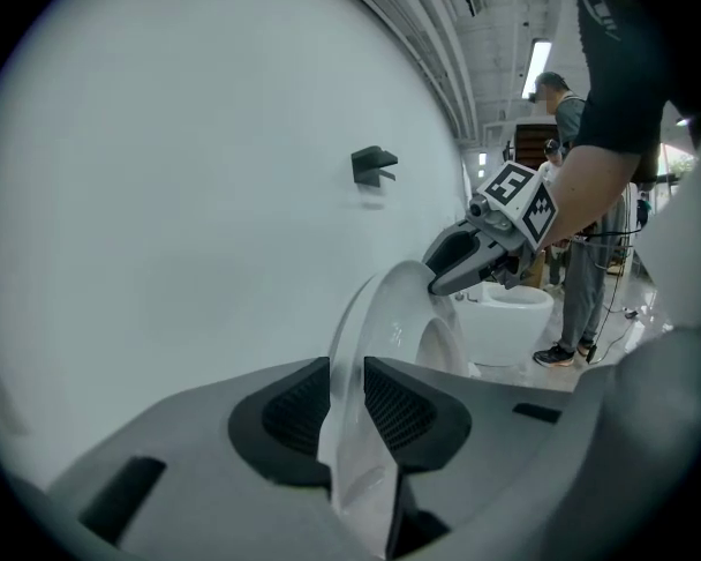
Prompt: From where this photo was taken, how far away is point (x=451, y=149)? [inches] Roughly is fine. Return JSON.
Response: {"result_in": 86}

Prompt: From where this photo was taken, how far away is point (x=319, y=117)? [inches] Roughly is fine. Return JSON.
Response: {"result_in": 15}

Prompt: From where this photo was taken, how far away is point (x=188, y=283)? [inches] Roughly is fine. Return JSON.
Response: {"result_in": 9}

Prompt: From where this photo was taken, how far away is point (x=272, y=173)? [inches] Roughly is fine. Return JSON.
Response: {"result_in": 13}

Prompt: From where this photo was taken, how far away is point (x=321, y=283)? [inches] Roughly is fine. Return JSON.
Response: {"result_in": 18}

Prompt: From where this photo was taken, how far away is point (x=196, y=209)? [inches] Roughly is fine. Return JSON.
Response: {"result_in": 9}

